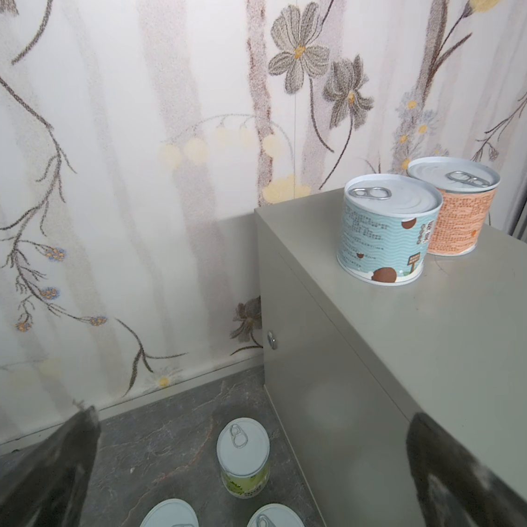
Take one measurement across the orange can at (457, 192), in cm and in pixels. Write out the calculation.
Actual size ≈ 8.7 cm
Edges: (448, 156), (473, 249)
Apparent size = √((473 − 448)² + (249 − 156)²) = 96 px
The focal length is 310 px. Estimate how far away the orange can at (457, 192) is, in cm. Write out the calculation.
Depth = focal length × actual size / apparent size = 310 × 8.7 / 96 = 28.1 cm
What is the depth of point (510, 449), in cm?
15.6
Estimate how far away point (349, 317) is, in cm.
23.3
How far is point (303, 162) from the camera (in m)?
0.513
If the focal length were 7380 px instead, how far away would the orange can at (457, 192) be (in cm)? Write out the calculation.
Depth = focal length × actual size / apparent size = 7380 × 8.7 / 96 = 668.8 cm
